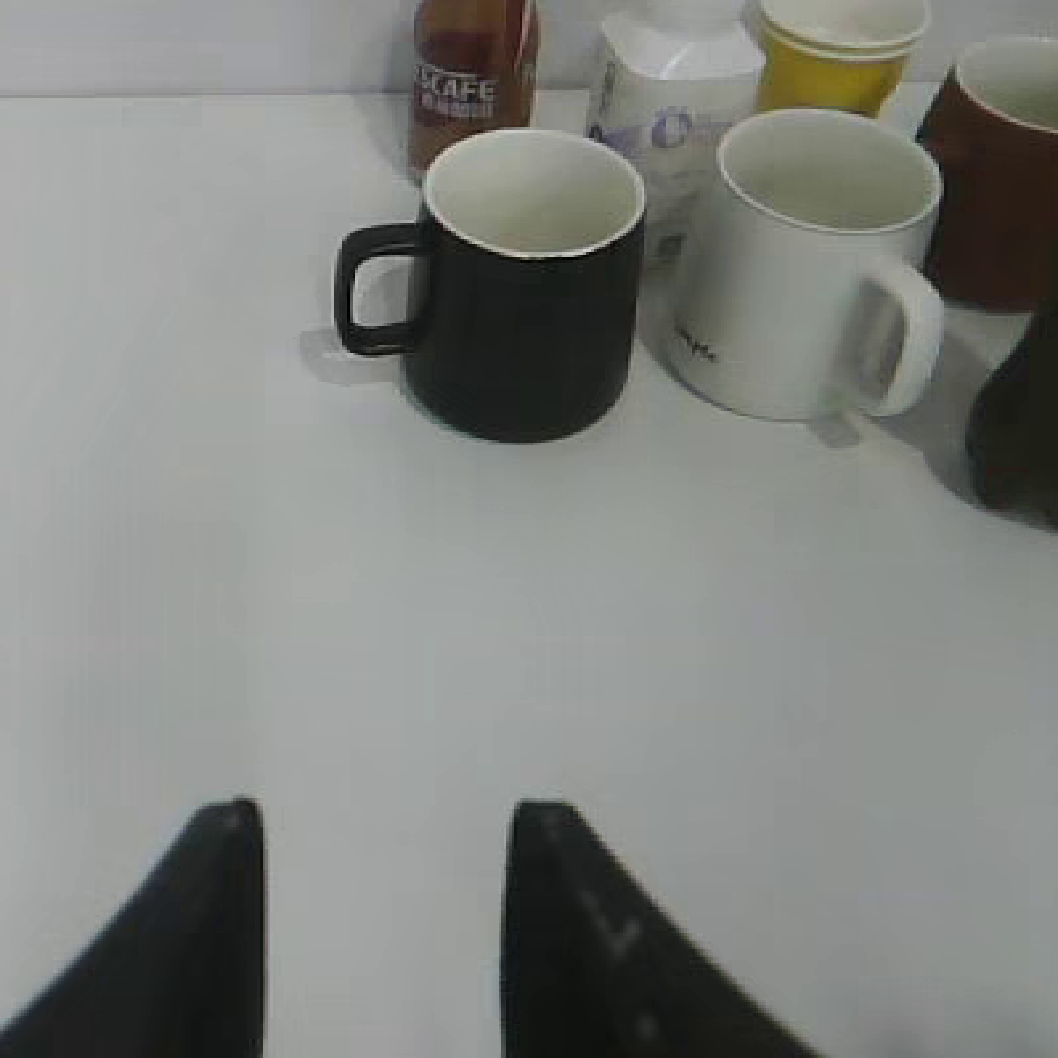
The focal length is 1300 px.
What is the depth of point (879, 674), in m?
0.42
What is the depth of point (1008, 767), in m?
0.39
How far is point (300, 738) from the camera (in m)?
0.40
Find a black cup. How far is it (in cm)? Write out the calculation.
Pixel: (523, 287)
Opposite edges: (470, 437), (504, 128)
Apparent size = sqrt((504 - 470)^2 + (437 - 128)^2) = 311 px
Physical size ≈ 11.4 cm
Depth = focal length * physical size / apparent size = 1300 * 11.4 / 311 = 47.7 cm
